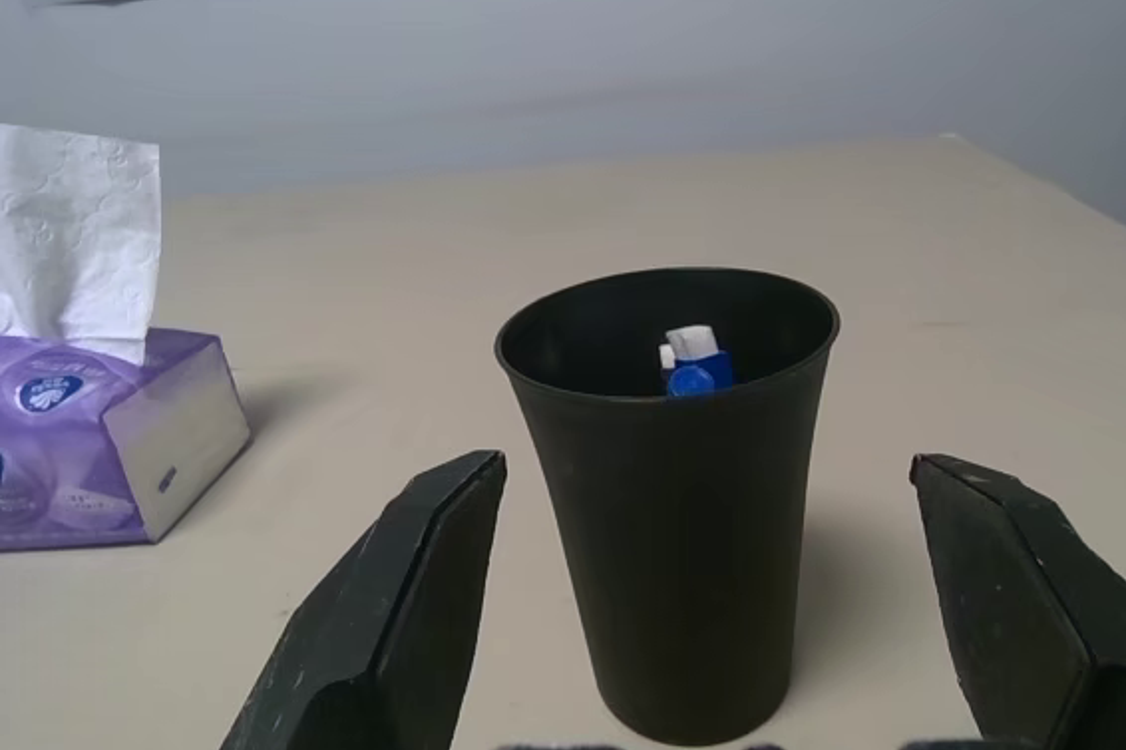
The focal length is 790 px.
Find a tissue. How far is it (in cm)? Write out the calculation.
Position in the image: (76, 191)
Edge pixels: (80, 136), (80, 347)
Apparent span = 347 - 136 = 211 px
Physical span ≈ 9.2 cm
Depth = focal length * physical span / apparent span = 790 * 9.2 / 211 = 34.4 cm
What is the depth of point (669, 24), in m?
1.30
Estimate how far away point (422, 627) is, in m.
0.09
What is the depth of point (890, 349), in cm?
45.0
